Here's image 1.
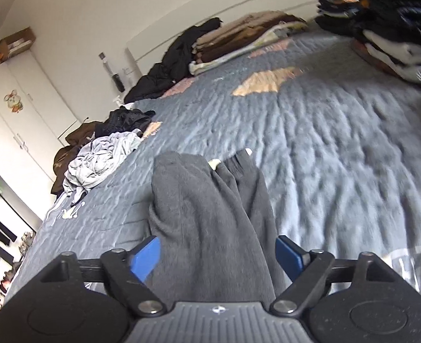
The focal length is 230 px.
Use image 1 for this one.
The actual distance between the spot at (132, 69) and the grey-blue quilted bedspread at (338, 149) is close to one hundred ninety-nine centimetres.
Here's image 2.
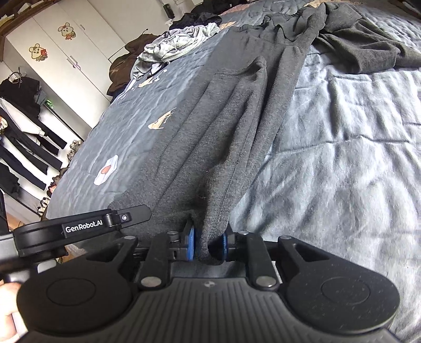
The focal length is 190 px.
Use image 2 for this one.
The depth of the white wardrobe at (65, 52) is one hundred thirty centimetres.
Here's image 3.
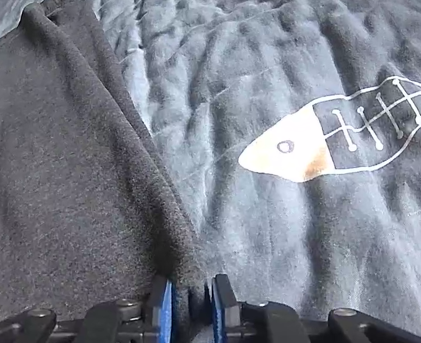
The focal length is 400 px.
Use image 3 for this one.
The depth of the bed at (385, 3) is twenty-three centimetres.
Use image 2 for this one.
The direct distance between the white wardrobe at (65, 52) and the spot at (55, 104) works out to fifty-seven centimetres.
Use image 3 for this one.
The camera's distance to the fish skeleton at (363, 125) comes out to nineteen centimetres.
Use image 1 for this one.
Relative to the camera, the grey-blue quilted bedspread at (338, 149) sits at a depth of thirty centimetres.
